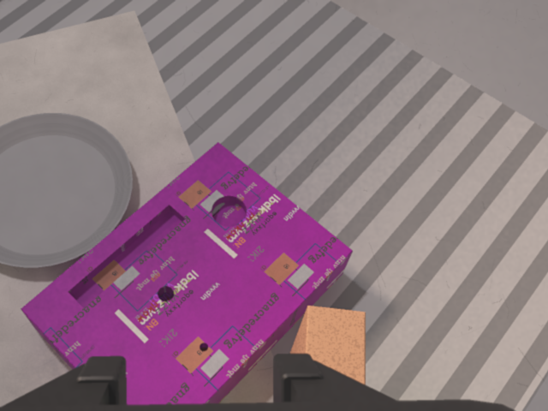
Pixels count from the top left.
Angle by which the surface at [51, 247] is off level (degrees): 0
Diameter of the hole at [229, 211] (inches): 0.9
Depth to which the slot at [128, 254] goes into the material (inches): 0.4
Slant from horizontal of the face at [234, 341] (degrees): 0
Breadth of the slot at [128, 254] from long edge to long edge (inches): 0.6
